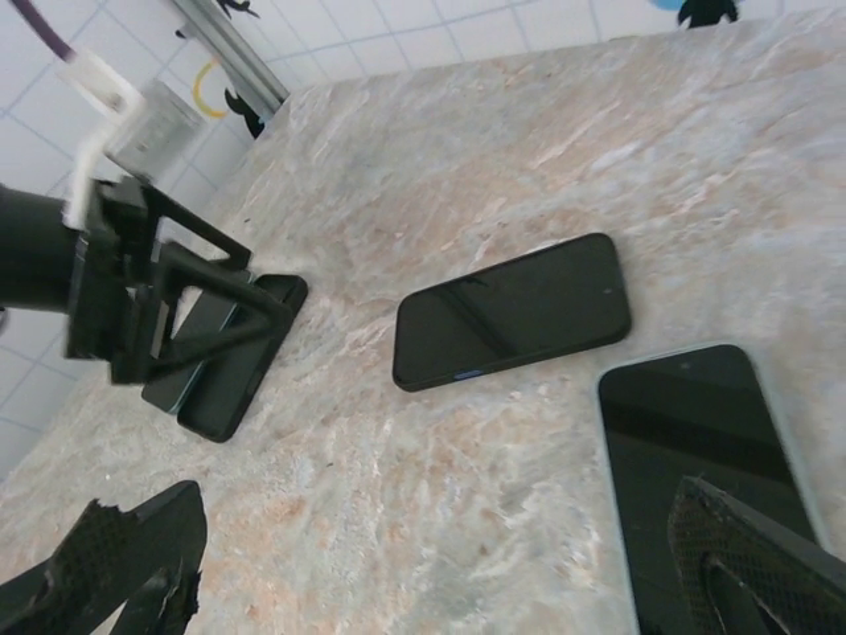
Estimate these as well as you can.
**Question:** how big is the phone at column 550, row 303 lengthwise
Options: 13.5 inches | 8.8 inches | 5.8 inches | 3.8 inches
**Answer:** 5.8 inches

